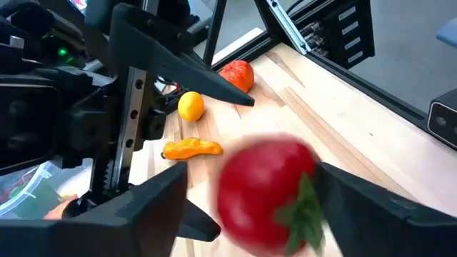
### Relative to my fingertips, how far to the side is the tomato at pixel [265, 171]? Report lengths in cm.
Right 0.5 cm

